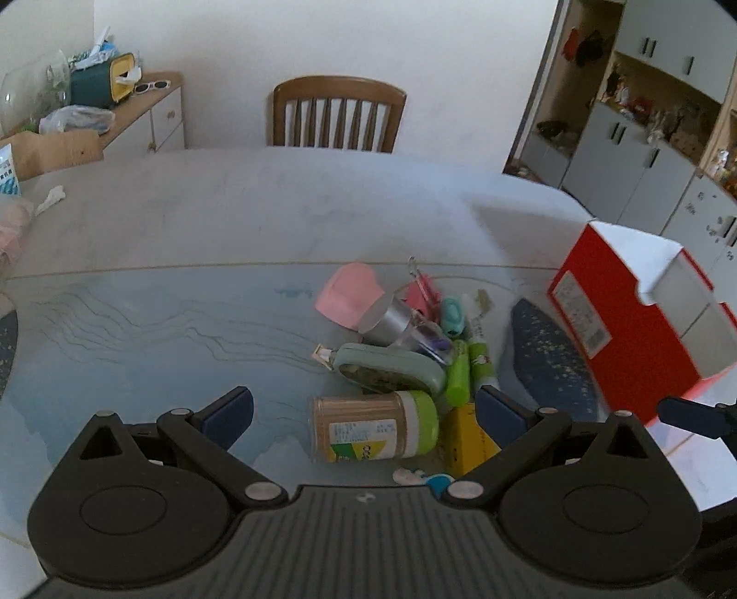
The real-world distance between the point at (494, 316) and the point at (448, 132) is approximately 1.084m.
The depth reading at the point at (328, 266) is 0.347m.
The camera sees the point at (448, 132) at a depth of 1.167m.
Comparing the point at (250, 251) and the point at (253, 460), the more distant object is the point at (250, 251).
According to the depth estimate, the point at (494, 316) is 0.339m from the camera.
